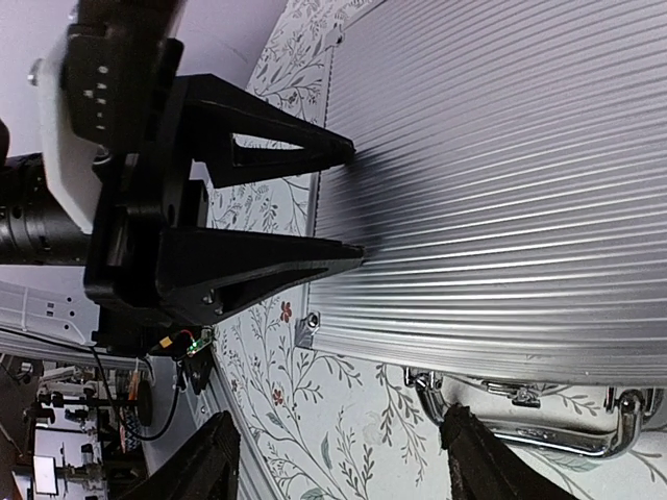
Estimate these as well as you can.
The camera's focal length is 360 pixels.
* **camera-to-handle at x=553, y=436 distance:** 120 millimeters
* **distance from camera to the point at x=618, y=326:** 70 millimeters
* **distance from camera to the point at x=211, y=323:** 151 millimeters
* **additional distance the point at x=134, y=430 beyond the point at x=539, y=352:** 585 millimeters
